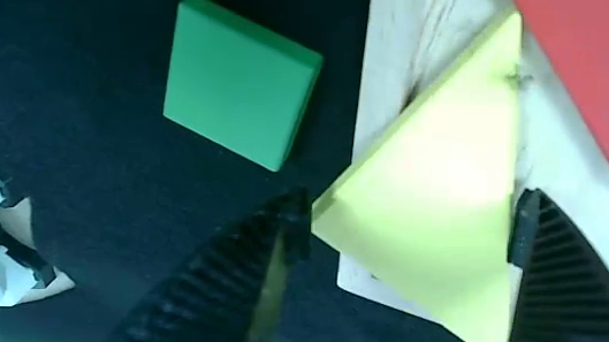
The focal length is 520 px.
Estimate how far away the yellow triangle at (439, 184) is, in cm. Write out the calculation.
Actual size ≈ 4.4 cm
Edges: (337, 180), (512, 187)
Apparent size = √((512 - 337)² + (187 - 180)²) = 175 px
Depth = focal length · actual size / apparent size = 520 · 4.4 / 175 = 13.1 cm
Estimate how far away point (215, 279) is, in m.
0.10
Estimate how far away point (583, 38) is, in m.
0.10
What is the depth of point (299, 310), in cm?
18.6
